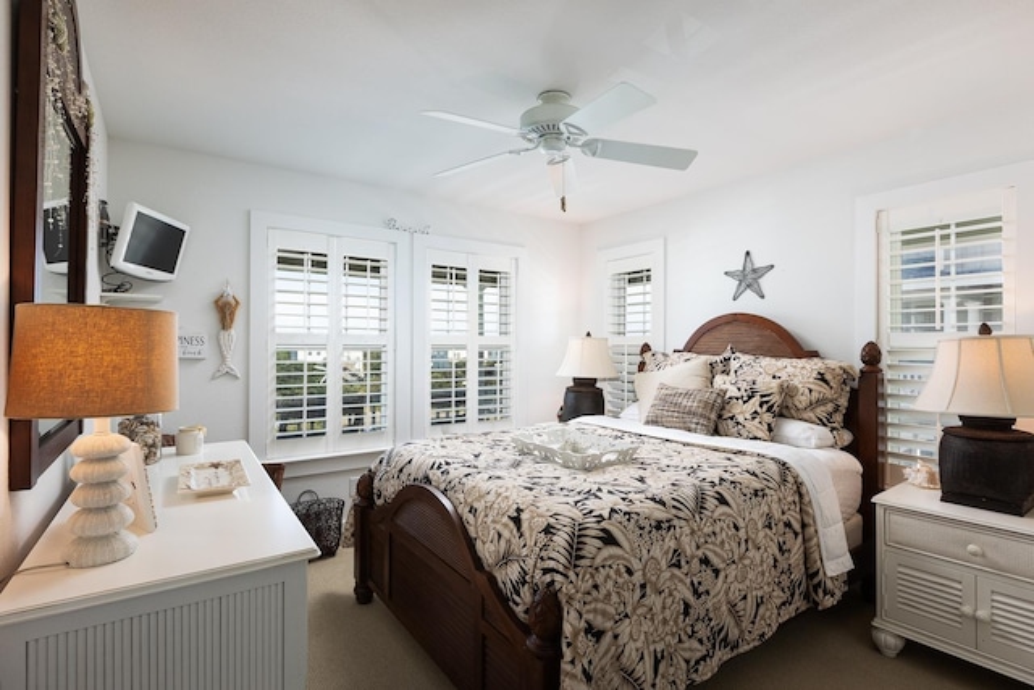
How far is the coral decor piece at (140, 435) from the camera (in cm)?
230.1
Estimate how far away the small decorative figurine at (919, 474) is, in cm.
249.6
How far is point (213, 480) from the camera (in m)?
2.014
